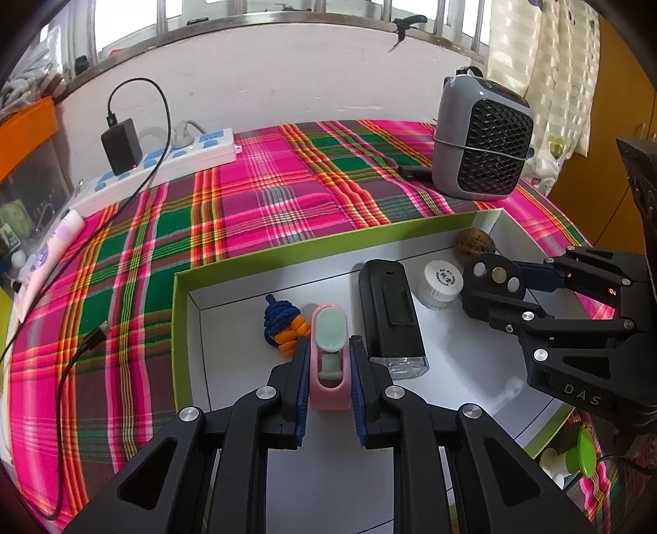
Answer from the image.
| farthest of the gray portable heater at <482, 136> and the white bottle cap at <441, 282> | the gray portable heater |
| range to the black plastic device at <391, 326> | 4.6 in |
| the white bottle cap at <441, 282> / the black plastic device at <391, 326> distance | 1.8 in |
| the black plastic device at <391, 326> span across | 1.1 in |
